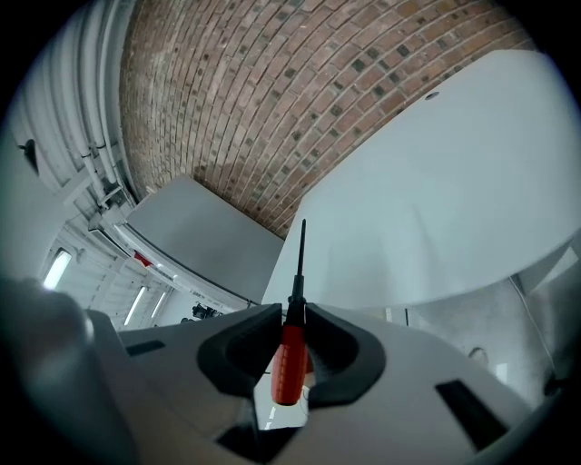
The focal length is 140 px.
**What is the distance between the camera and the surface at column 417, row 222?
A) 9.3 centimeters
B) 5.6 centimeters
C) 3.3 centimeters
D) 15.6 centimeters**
D) 15.6 centimeters

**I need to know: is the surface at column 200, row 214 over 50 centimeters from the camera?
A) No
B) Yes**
B) Yes

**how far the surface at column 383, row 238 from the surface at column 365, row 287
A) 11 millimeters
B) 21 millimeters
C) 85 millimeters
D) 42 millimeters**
C) 85 millimeters

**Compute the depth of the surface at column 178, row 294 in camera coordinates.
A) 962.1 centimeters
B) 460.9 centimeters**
B) 460.9 centimeters

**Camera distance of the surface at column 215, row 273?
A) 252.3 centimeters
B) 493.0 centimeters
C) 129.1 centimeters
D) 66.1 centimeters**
D) 66.1 centimeters

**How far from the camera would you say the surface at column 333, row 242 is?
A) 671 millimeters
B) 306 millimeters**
B) 306 millimeters

